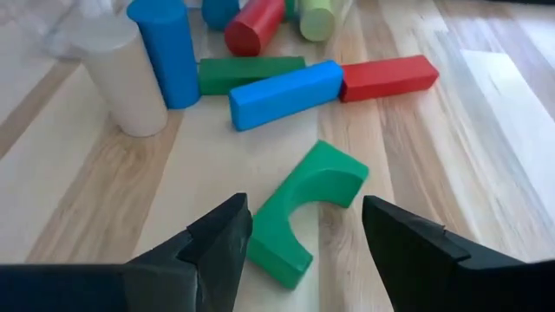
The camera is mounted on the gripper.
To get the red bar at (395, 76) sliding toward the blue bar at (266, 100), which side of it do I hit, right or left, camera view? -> Right.
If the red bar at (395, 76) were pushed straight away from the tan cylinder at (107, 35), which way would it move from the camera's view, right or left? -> Right.
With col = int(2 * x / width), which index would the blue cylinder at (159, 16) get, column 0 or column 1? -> Column 0.
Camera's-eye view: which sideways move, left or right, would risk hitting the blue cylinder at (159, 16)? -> Left.
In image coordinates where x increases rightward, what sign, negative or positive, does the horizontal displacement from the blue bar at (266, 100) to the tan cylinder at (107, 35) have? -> Negative.
